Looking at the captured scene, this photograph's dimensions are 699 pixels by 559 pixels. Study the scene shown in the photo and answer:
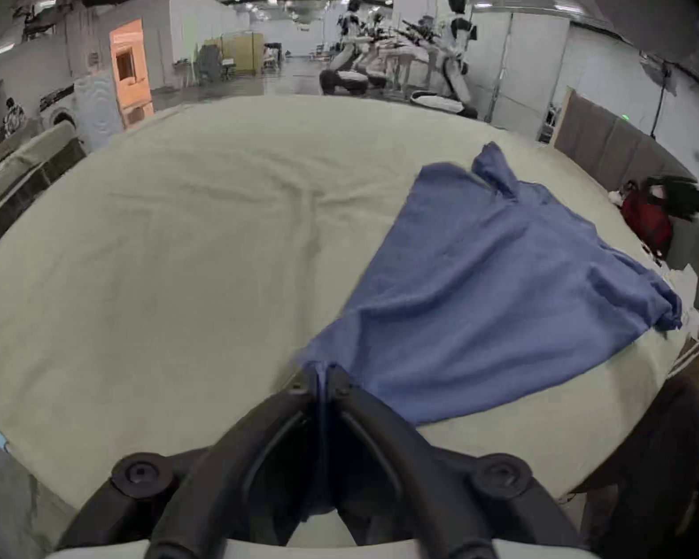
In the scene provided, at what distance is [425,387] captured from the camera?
0.156 m

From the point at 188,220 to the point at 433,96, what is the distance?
2710mm

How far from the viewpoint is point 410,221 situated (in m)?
0.280

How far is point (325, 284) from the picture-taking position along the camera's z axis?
211mm

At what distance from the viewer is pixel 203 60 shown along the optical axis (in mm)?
3687

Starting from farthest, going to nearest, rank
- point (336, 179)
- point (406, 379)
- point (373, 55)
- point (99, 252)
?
1. point (373, 55)
2. point (336, 179)
3. point (99, 252)
4. point (406, 379)

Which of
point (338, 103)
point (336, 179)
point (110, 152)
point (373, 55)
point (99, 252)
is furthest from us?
point (373, 55)

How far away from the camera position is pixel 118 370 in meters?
0.130

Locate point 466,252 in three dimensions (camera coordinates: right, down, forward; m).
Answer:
(0.120, -0.026, 0.239)

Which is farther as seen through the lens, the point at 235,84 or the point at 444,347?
the point at 235,84

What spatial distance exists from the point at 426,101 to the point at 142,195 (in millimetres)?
2635

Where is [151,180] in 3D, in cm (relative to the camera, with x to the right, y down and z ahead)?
(-32.2, -16.0, 30.3)

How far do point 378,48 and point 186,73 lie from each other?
4598 millimetres

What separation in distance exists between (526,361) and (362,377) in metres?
0.140

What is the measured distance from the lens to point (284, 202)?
28.3 cm

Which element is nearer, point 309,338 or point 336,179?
point 309,338

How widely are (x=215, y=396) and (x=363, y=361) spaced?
0.102 meters

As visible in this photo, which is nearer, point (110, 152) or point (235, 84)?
point (110, 152)

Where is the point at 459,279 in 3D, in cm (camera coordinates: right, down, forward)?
(10.0, 0.1, 21.6)

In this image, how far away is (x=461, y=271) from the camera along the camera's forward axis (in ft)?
0.717

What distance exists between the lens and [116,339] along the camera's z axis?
144mm

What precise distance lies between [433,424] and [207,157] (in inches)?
19.21

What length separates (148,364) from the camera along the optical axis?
0.461 feet
